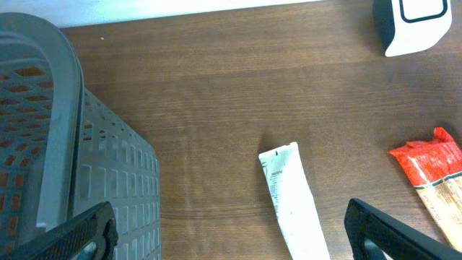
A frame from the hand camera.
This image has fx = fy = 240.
[request] In gripper-forward terms, how far away is the grey basket seen at (79,162) from the tips in centimeters? No need to be exact.
[reply] 5cm.
[request] Which way to the grey basket seen at (79,162) from the tool tip, left or right?
[reply] Left.
